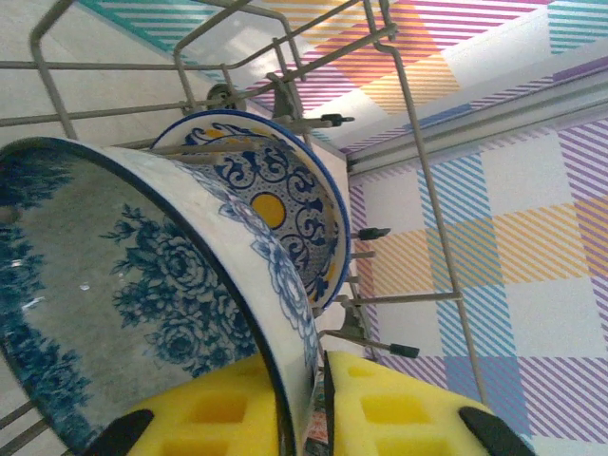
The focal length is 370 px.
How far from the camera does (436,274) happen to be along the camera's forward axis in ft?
1.68

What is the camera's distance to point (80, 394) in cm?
13.1

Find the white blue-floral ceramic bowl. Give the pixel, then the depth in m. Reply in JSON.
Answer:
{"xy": [142, 285], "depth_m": 0.143}

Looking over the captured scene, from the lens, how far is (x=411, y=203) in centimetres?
54.4

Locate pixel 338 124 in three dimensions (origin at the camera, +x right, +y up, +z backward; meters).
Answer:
(0.026, 0.068, -0.244)

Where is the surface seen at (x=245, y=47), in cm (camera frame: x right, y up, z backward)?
(-4.7, 15.7, -32.2)

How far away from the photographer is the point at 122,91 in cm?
25.3

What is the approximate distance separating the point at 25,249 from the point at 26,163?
3.8 cm

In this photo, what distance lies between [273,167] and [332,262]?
0.07 meters

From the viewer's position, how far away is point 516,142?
47.2 cm

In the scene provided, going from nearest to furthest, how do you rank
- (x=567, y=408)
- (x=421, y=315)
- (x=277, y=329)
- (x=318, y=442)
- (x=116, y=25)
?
(x=277, y=329)
(x=318, y=442)
(x=116, y=25)
(x=567, y=408)
(x=421, y=315)

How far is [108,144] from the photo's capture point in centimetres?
23.6

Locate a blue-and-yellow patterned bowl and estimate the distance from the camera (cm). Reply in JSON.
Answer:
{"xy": [275, 199], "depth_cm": 22.1}

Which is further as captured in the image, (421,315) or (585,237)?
(421,315)

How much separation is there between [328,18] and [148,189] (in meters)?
0.29

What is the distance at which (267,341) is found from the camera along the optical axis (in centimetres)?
6.8

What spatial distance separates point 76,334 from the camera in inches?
5.29

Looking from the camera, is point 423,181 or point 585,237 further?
point 423,181

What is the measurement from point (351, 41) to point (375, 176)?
0.27 metres
